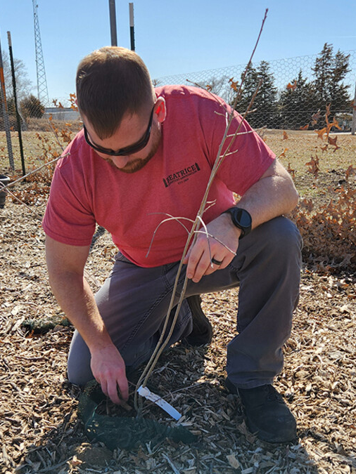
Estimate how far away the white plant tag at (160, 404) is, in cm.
170.5
